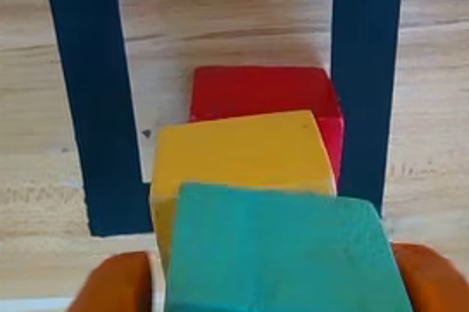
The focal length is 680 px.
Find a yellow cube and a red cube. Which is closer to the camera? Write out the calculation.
Yellow cube: pixel (271, 152), depth ≈ 15.4 cm
Red cube: pixel (225, 92), depth ≈ 19.2 cm
Depths: 15.4 < 19.2
Closer: yellow cube
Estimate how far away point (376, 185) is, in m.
0.231
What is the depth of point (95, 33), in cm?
20.1
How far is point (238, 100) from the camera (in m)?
0.186
